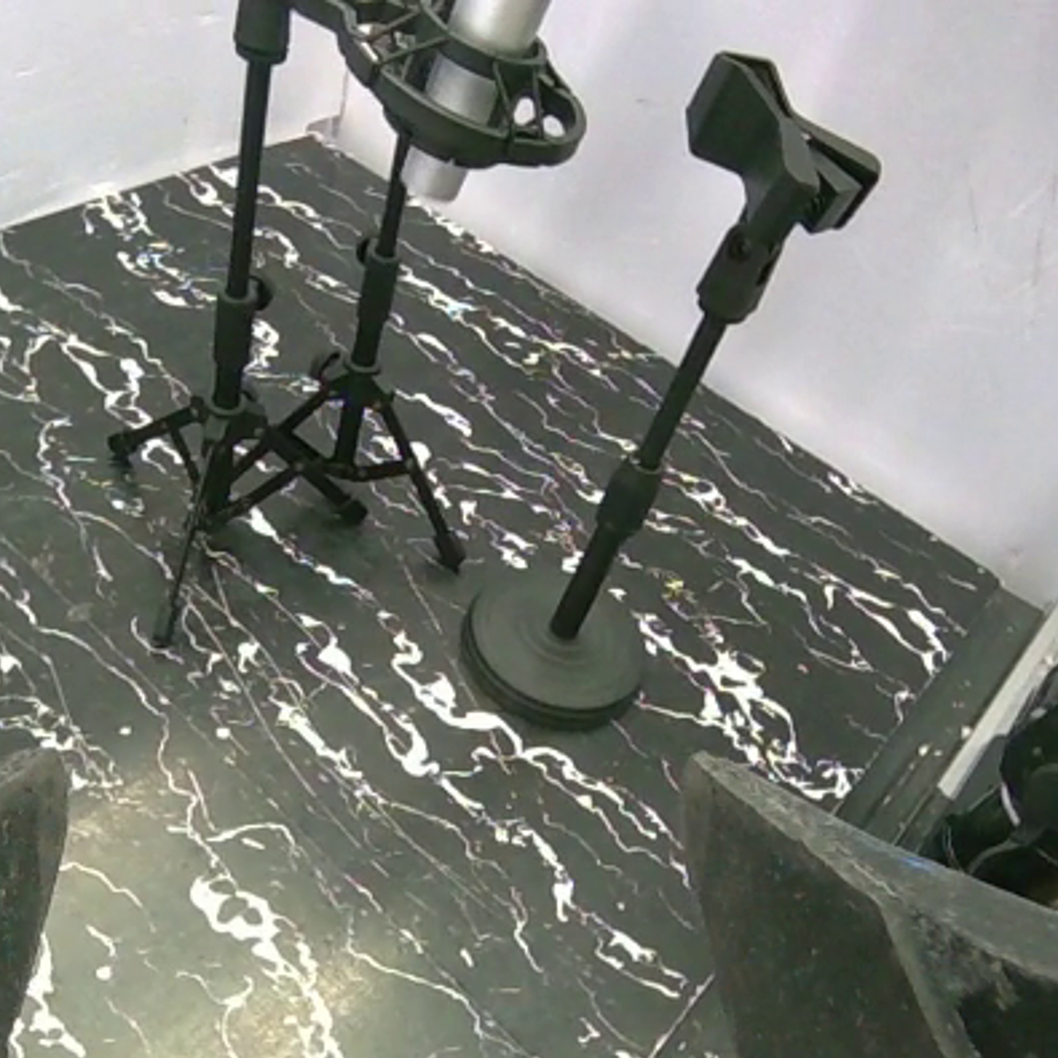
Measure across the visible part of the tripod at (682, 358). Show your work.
Actual size ≈ 31.6 cm
Edges: (517, 714), (796, 115)
Apparent size = √((796 − 517)² + (714 − 115)²) = 661 px
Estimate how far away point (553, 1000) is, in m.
0.48
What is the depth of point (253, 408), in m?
0.56
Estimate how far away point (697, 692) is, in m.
0.62
